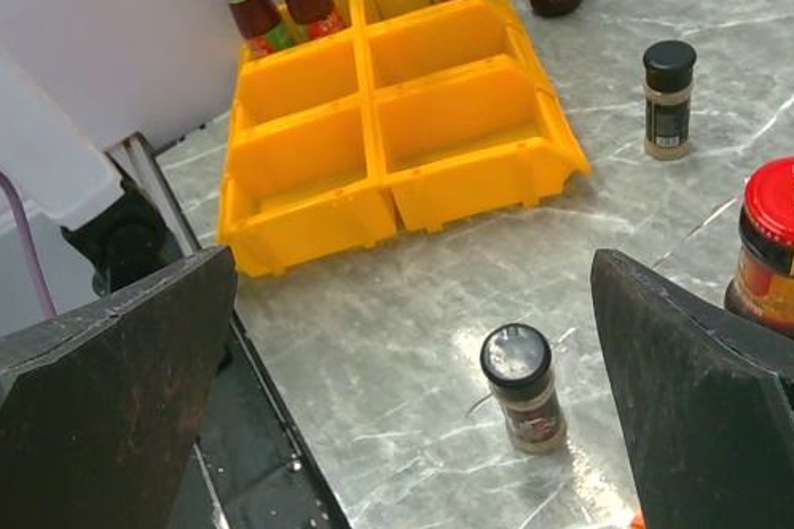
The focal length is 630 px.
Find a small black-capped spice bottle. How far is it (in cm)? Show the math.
Position in the image: (517, 367)
Opposite edges: (498, 397), (554, 379)
Apparent size = √((554 - 498)² + (397 - 379)²) = 59 px
Physical size ≈ 3.4 cm
Depth = focal length · physical size / apparent size = 630 · 3.4 / 59 = 36.3 cm
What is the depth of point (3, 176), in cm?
46.2
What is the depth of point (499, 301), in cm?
50.7
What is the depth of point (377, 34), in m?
0.68
